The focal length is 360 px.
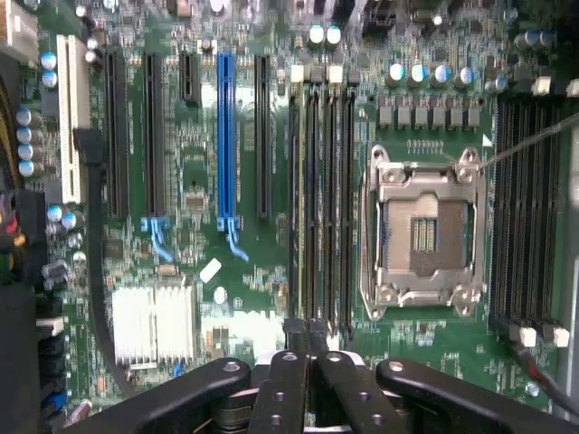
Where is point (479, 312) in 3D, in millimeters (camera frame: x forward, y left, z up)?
(220, -119, -57)

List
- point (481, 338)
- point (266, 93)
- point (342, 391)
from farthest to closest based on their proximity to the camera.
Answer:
point (481, 338)
point (266, 93)
point (342, 391)

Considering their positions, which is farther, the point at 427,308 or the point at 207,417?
the point at 427,308

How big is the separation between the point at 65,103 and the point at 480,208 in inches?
9.50

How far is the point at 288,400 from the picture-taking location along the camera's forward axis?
8.3 cm

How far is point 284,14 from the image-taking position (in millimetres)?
202

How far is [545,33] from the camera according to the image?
0.203 m

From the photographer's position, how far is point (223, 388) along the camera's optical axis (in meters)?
0.092

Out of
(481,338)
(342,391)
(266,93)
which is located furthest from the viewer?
(481,338)

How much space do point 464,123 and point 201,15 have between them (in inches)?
6.44

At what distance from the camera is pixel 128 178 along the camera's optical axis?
0.668 feet

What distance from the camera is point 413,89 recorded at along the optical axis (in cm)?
20.9

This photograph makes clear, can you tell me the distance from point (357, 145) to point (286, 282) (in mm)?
91

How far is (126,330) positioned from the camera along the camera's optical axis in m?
0.200

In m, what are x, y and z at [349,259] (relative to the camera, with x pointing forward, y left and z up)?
(0.211, -0.036, -0.022)

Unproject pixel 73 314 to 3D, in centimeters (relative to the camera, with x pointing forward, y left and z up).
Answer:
(20.8, 12.6, -5.5)

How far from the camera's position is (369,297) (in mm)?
214

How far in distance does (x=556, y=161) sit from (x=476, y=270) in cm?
8.3

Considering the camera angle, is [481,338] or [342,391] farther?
[481,338]

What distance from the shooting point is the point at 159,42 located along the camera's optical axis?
0.200 metres

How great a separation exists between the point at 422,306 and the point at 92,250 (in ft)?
0.642

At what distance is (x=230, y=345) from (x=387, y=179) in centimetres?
13.5

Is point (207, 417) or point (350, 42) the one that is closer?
point (207, 417)
